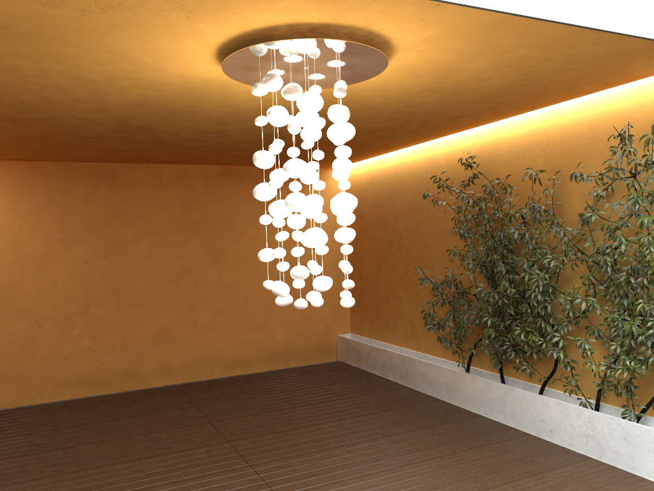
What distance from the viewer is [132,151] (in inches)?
258

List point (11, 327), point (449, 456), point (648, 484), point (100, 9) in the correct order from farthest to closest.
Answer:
point (11, 327), point (449, 456), point (648, 484), point (100, 9)

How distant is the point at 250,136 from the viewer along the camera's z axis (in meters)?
5.94

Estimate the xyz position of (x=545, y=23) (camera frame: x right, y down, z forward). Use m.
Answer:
(1.17, -1.19, 3.05)

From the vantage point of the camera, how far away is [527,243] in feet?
17.1

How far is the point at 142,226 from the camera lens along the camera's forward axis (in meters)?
7.56

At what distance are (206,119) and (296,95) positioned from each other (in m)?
2.15

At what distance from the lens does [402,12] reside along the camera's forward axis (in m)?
2.82

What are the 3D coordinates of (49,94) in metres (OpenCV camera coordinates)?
(-1.98, -1.08, 4.04)

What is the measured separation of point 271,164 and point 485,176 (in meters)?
3.32

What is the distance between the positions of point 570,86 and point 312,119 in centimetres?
224

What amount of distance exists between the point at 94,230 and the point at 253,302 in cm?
237

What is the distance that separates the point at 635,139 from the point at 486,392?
2.79 metres

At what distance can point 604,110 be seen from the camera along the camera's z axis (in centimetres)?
471

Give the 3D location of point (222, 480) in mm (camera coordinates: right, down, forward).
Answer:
(-829, 1864, 4497)

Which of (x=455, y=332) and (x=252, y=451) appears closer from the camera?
(x=252, y=451)

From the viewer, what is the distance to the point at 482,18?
294 cm

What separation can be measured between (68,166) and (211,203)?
1.88m

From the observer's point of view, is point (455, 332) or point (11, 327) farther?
point (11, 327)

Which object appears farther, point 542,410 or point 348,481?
point 542,410

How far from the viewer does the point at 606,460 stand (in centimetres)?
454

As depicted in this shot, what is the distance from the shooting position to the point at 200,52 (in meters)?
3.29

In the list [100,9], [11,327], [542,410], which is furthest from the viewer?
[11,327]
